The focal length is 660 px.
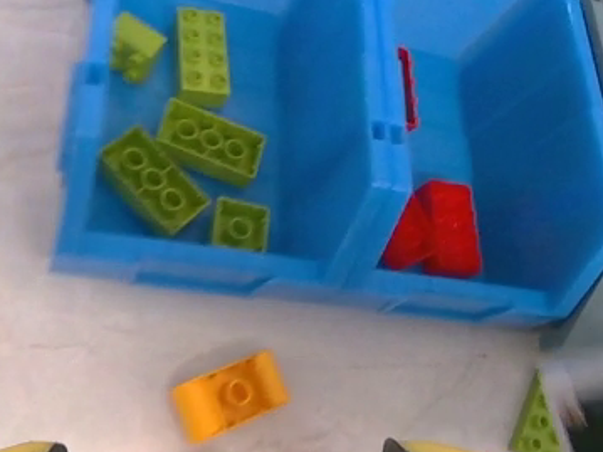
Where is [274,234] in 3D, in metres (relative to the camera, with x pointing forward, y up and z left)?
(0.411, -0.005, 0.017)

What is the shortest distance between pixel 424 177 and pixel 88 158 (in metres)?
0.274

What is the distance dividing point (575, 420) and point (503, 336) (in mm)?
296

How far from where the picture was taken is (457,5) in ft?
1.594

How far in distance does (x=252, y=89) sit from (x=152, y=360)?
0.197 meters

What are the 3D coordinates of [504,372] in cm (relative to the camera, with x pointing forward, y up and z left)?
(45.5, -9.7, -13.3)

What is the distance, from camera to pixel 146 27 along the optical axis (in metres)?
0.394

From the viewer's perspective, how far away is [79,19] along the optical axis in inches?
16.42

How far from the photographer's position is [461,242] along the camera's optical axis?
449mm

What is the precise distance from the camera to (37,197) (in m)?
0.364

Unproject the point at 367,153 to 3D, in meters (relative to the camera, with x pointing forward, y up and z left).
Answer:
(0.332, 0.036, -0.031)

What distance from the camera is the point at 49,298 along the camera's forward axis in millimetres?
346

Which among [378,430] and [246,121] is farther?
[246,121]

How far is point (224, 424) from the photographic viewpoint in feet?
1.122

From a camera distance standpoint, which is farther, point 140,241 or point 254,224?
point 254,224

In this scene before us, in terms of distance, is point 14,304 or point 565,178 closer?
point 14,304

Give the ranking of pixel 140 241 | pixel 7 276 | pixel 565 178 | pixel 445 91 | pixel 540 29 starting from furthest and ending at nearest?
pixel 445 91
pixel 540 29
pixel 565 178
pixel 7 276
pixel 140 241

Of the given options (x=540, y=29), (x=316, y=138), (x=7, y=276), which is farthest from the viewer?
(x=540, y=29)

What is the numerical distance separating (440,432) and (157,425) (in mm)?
179

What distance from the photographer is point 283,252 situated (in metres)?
0.407

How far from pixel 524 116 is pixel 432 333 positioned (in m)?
0.158

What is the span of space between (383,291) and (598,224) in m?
0.129

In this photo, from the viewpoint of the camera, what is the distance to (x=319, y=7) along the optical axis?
417 millimetres
